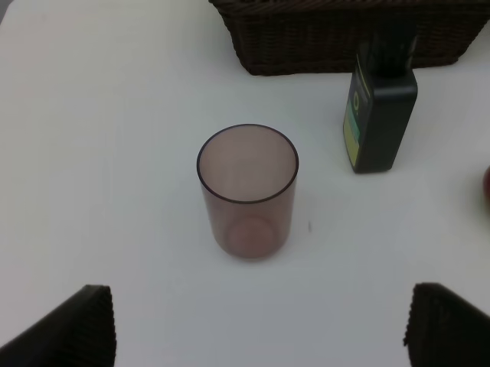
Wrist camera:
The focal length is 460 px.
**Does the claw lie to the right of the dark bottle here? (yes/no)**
no

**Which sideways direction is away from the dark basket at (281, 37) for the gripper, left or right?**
left

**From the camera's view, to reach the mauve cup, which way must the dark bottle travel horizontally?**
left

